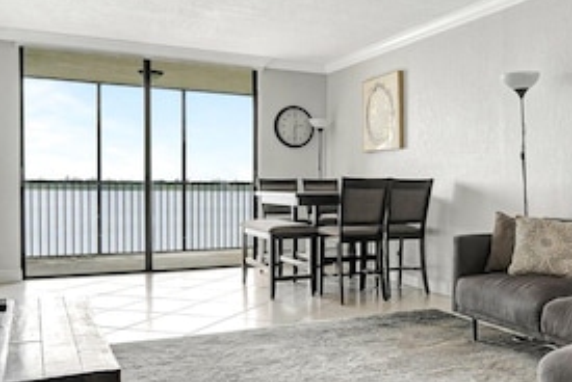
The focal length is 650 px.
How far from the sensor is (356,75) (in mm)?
7262

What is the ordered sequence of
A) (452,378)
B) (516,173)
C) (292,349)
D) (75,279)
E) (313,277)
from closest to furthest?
(452,378)
(292,349)
(516,173)
(313,277)
(75,279)

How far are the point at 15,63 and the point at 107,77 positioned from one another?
3.10 feet

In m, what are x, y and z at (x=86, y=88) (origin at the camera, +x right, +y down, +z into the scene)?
(-2.17, -1.15, 7.64)

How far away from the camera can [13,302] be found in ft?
10.00

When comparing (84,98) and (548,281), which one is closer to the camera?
(548,281)

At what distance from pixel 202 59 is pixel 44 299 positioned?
16.0ft

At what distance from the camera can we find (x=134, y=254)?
814cm

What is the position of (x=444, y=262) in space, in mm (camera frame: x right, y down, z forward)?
(1415, 637, 5626)

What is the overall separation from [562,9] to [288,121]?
4.14 m

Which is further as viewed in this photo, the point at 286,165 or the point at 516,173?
the point at 286,165

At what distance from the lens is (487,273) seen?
3935mm

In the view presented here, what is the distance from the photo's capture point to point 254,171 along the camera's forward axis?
26.1 ft

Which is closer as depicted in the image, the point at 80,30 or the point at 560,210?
the point at 560,210

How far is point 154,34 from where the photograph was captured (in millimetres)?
6566

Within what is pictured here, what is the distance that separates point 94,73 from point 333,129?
2.71 m

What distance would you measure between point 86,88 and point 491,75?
4.67 metres

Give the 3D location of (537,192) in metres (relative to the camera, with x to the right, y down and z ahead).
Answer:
(1.83, 0.01, 4.49)

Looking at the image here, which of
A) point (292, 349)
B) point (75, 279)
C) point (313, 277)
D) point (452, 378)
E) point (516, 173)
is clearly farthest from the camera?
point (75, 279)

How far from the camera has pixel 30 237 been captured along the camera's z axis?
25.0 ft

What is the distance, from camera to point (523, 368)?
320cm

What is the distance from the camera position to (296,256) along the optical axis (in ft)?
19.5

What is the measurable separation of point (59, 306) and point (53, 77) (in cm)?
485
